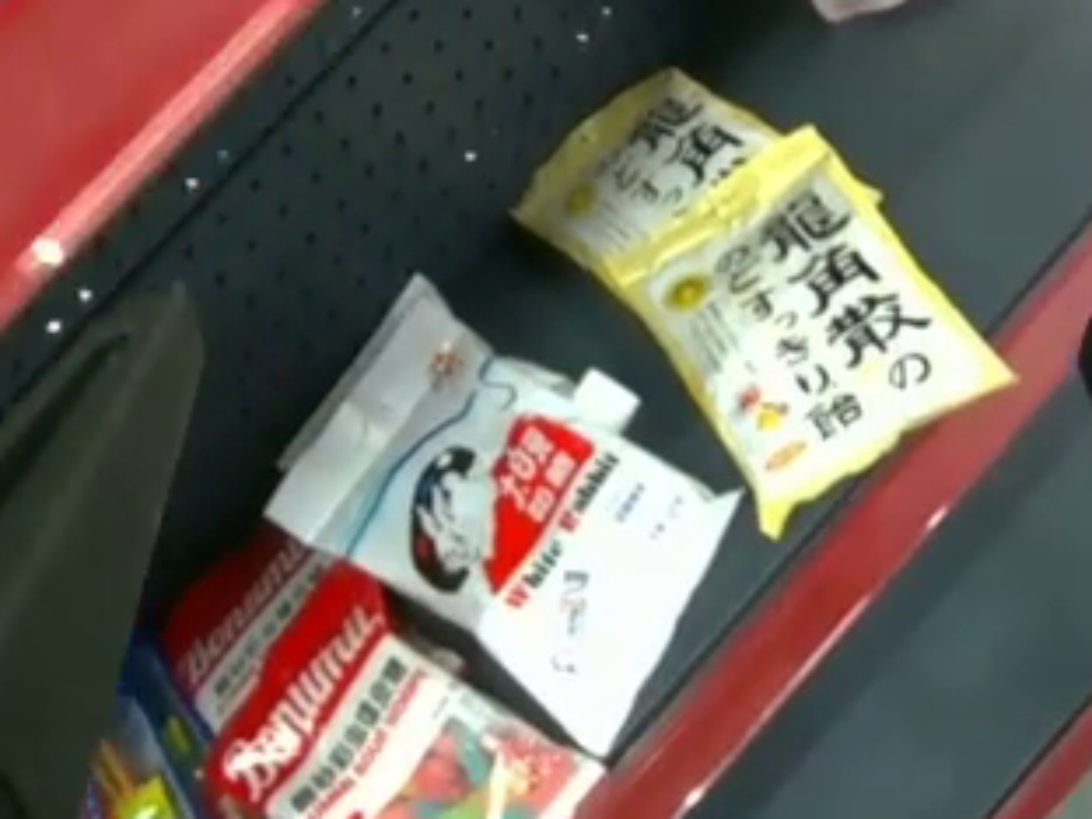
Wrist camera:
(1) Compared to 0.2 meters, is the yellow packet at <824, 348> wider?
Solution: No.
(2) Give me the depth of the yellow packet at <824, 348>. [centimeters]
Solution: About 55.5 centimeters.
